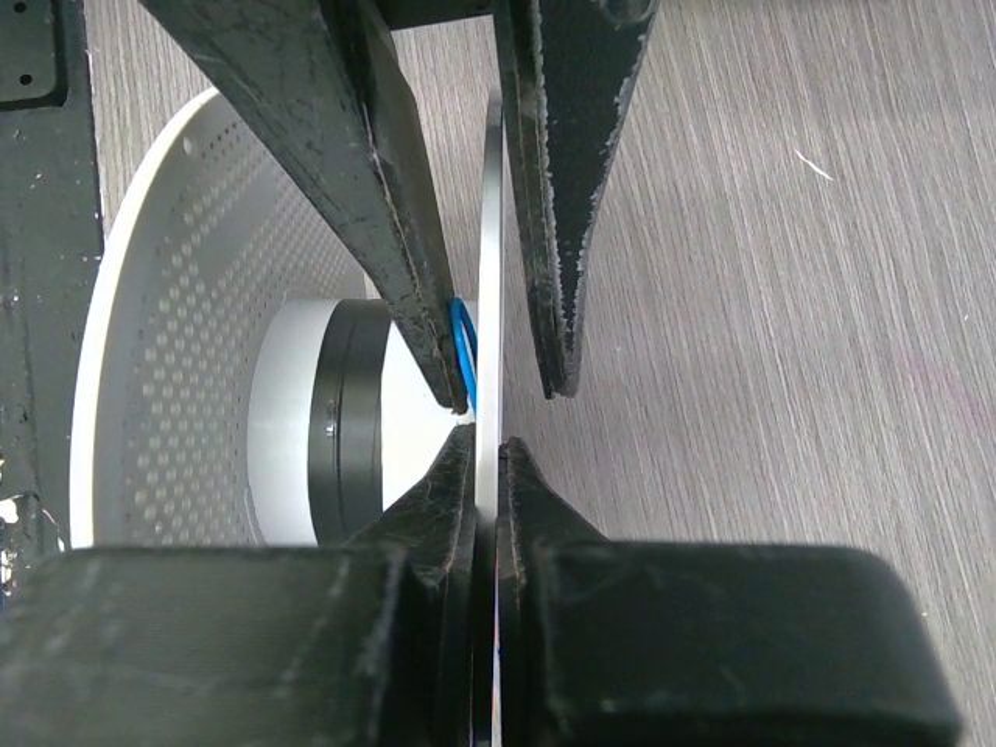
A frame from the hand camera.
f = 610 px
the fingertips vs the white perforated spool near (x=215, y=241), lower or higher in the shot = lower
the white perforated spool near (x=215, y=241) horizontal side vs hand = left
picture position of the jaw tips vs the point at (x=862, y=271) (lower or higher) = lower
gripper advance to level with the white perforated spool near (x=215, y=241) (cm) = 3
